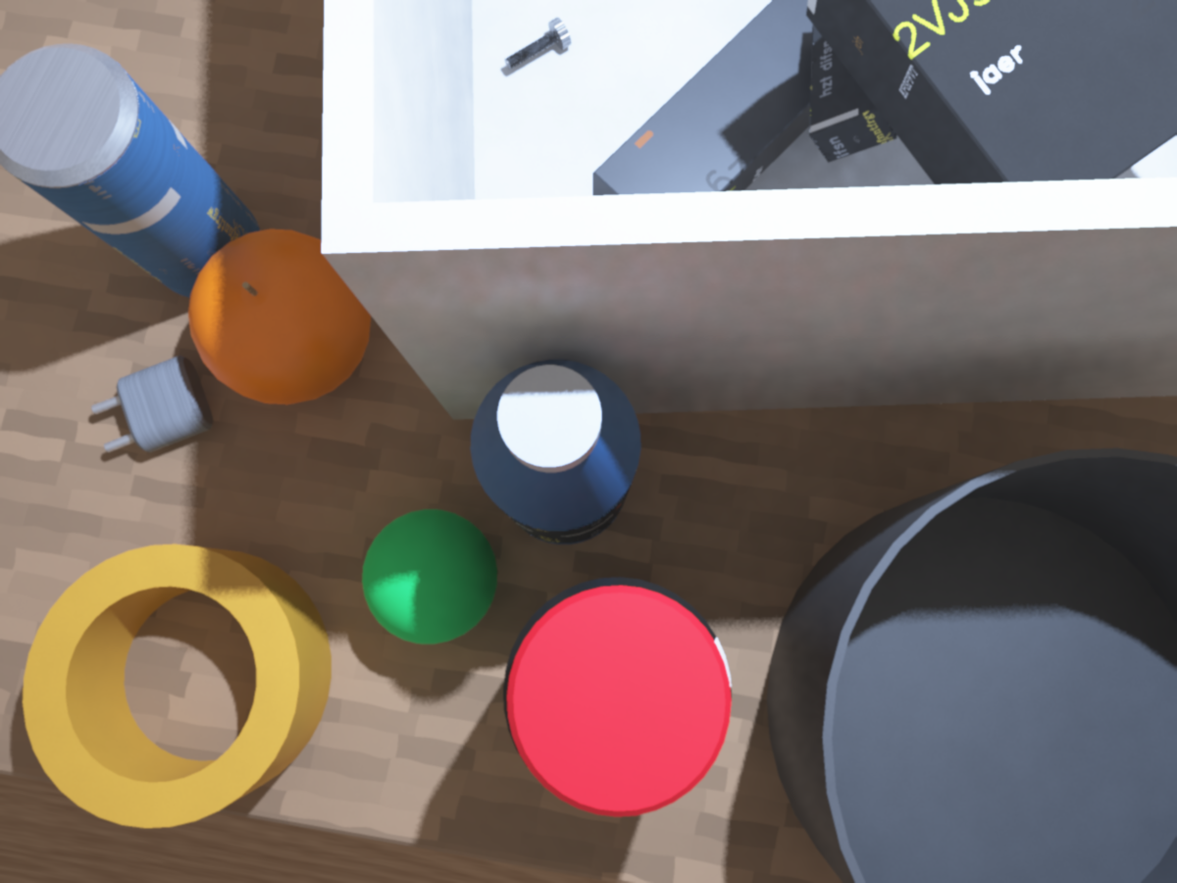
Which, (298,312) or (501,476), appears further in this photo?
(298,312)

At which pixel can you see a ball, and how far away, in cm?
[430, 576], 37.5 cm

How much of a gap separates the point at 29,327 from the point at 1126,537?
509 millimetres

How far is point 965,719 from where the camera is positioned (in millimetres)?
417

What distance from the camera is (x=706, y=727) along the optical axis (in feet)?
0.90

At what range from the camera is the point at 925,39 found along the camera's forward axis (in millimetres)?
309

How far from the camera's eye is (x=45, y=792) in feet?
3.80

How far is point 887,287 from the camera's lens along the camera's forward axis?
0.874 feet

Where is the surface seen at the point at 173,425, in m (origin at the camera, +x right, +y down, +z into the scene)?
(-0.186, -0.007, 0.424)

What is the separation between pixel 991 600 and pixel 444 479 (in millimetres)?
253

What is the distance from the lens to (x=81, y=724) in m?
0.38

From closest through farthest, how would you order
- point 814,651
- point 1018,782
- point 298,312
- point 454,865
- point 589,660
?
point 589,660, point 814,651, point 298,312, point 1018,782, point 454,865

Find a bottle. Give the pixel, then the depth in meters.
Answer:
(556, 445), 0.273 meters

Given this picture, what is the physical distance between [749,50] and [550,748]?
0.32 meters

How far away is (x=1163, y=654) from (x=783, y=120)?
0.958ft

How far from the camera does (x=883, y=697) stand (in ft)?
1.37

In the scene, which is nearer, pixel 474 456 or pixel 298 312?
pixel 474 456

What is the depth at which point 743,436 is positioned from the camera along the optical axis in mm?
441

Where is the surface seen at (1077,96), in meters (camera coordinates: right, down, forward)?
(0.156, -0.110, 0.302)
